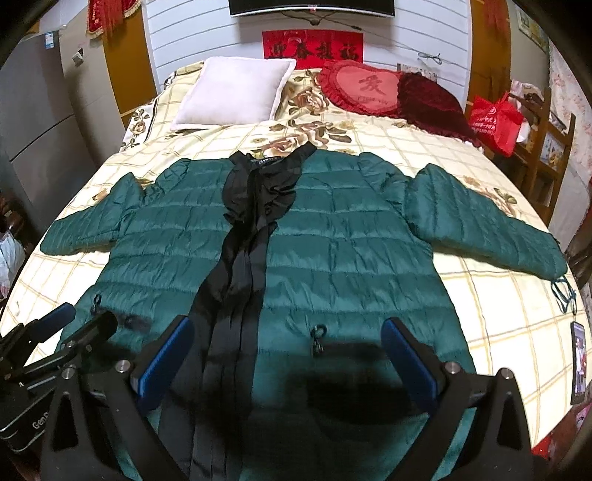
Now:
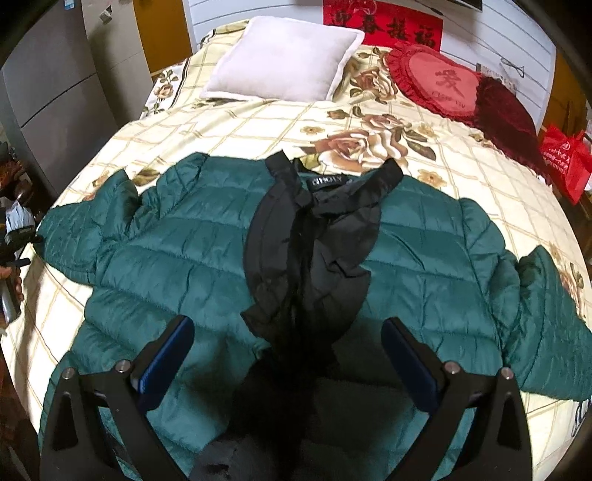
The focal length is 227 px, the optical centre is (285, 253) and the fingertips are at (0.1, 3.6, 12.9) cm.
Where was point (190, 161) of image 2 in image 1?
[180, 162]
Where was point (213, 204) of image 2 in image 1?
[199, 182]
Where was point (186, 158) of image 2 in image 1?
[176, 162]
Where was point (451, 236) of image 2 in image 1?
[349, 170]
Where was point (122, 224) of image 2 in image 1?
[140, 197]
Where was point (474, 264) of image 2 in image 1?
[368, 180]
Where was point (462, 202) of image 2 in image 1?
[360, 154]
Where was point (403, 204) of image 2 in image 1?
[315, 162]
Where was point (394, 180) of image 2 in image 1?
[309, 152]
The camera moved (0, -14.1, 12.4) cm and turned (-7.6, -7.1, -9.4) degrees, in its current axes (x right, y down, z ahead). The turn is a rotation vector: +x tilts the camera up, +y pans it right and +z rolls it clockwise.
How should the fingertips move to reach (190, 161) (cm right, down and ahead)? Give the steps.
Match in image 1: (180, 162)
Lens distortion: too large to triangulate
Depth ≈ 27.2 cm
Right of the camera ≈ -12.9 cm
Down from the camera ≈ -12.5 cm
From the fingertips = (right, down, depth) - fingertips = (-12.9, -12.5, 27.2) - (0.1, 3.6, 12.9) = (-13.0, -16.1, 14.3) cm
Is that point where the fingertips would close? no
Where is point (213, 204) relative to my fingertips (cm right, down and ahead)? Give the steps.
Match in image 1: (199, 182)
Lens distortion: too large to triangulate
Depth ≈ 23.7 cm
Right of the camera ≈ -7.9 cm
Down from the camera ≈ -5.3 cm
From the fingertips = (right, down, depth) - fingertips = (-7.9, -5.3, 23.7) - (0.1, 3.6, 12.9) = (-8.0, -8.9, 10.8) cm
Is that point where the fingertips would close? no
